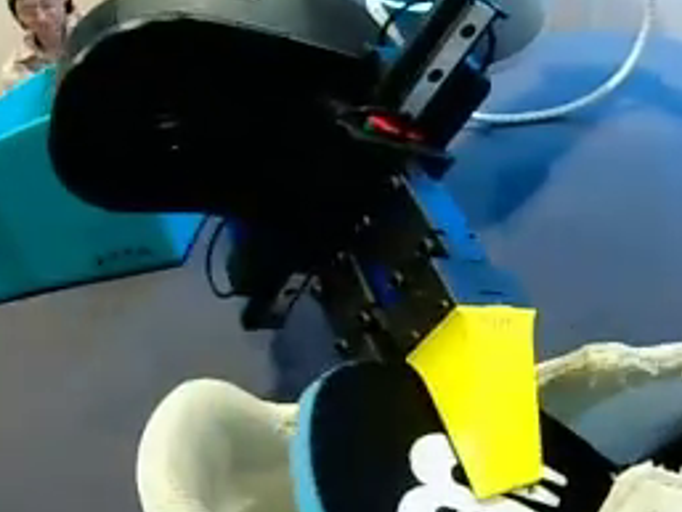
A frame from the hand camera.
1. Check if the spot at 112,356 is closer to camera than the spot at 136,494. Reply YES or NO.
NO
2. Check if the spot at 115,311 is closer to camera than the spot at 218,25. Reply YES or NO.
NO
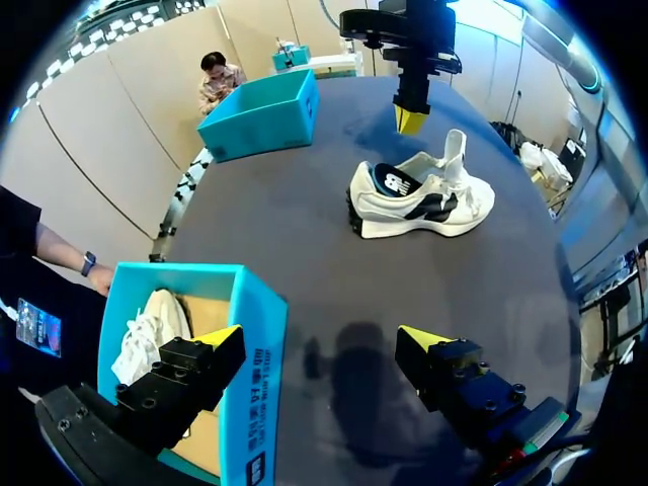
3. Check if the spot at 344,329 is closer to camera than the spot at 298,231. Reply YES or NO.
YES
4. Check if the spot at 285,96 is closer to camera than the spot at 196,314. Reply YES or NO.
NO
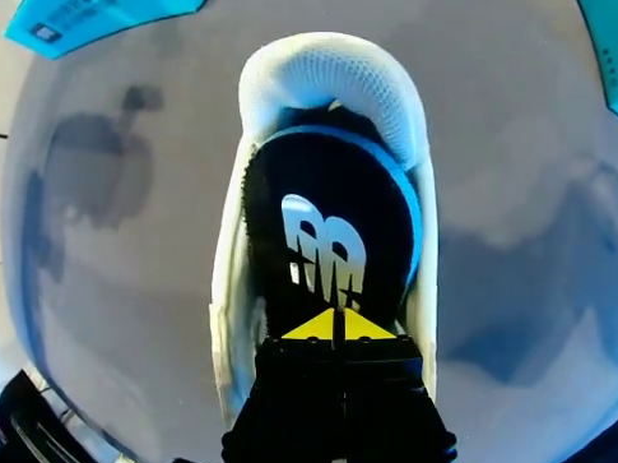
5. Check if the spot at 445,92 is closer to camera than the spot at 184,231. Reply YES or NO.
YES
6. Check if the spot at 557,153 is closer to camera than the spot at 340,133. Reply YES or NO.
NO
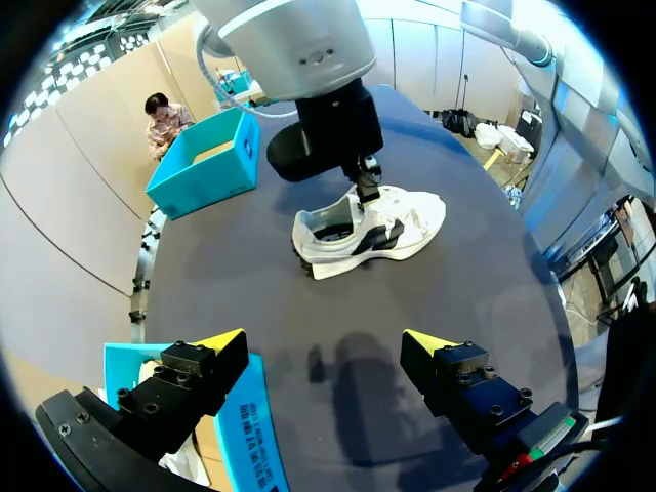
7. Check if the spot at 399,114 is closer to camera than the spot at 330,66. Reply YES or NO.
NO
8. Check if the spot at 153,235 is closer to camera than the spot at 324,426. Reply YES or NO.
NO
